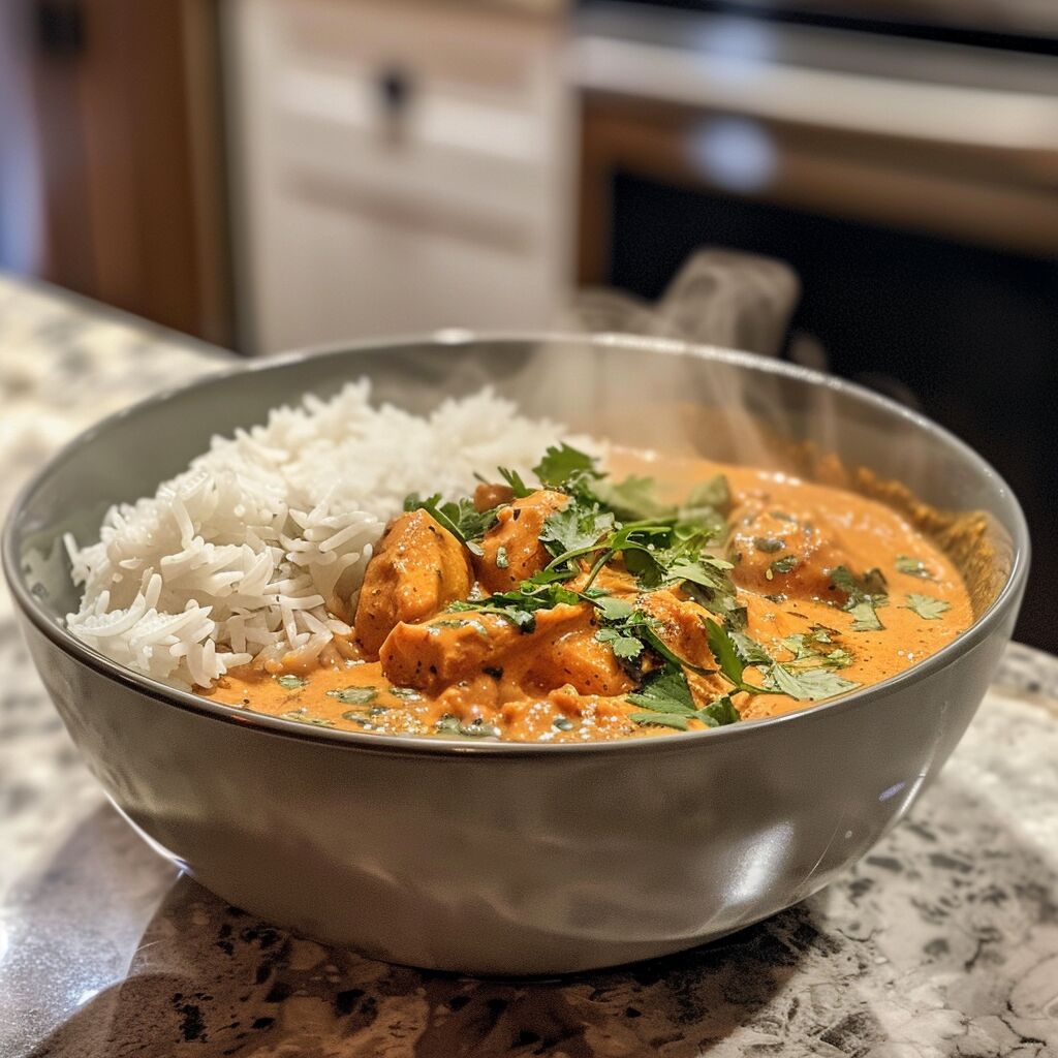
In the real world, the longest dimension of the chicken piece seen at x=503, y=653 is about 4.2 centimeters.
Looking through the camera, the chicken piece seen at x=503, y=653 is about 38.4 centimeters away.
